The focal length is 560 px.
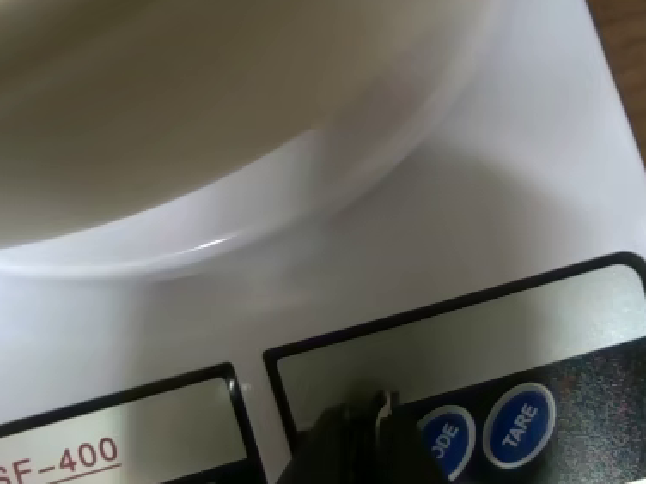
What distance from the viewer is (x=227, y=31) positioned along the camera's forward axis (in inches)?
4.00

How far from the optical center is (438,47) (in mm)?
97

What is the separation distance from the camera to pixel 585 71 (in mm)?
96

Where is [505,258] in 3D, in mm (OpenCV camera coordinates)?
(32, 3, 94)

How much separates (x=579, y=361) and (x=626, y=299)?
13 millimetres

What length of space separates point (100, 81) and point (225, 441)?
0.066 meters

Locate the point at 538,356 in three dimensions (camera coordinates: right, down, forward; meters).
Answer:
(0.037, 0.020, 0.093)

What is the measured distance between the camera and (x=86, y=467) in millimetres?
99

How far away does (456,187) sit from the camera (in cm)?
9.6

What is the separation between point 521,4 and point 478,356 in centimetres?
6.4

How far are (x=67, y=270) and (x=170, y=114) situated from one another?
32 mm

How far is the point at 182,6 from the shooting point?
0.104 m

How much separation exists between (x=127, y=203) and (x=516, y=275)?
0.068 metres

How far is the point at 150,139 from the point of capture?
99 mm

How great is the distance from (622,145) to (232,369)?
79 mm

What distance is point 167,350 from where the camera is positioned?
99 mm

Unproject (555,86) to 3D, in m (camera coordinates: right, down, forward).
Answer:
(0.042, -0.028, 0.096)

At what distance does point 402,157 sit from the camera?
97mm
